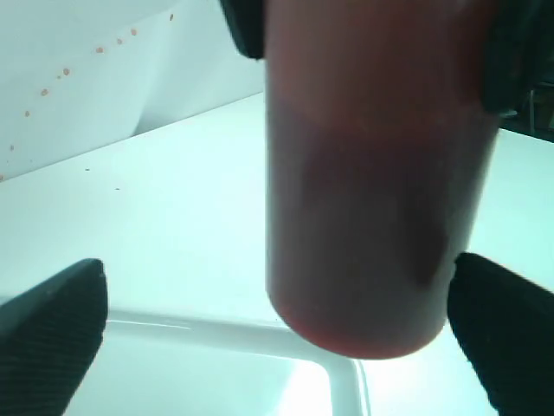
Judge whether the bottle at column 372, row 217 lies more than 4 centimetres away from the camera. True or false?
true
How much distance lies between the spot at pixel column 306, row 224 and the spot at pixel column 376, row 111, point to point? Give it in cm. Digits only.
3.1
If I'm looking through this camera, how far away is the spot at pixel column 88, row 340? Give it in cm. Digits only.
9.7
